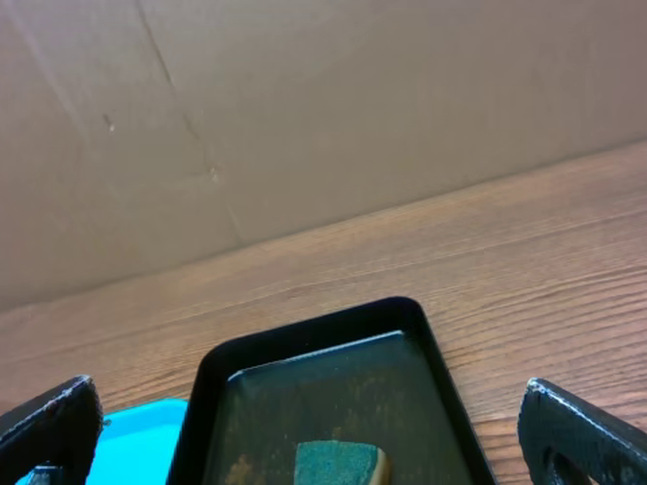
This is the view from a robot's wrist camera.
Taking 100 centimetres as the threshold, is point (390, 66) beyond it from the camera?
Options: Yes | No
No
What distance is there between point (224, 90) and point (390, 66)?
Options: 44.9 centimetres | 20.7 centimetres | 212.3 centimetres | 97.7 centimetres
20.7 centimetres
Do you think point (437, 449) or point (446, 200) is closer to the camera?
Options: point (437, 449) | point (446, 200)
point (437, 449)
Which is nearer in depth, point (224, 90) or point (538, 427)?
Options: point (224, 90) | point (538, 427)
point (538, 427)
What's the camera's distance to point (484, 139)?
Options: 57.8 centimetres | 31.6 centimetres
57.8 centimetres
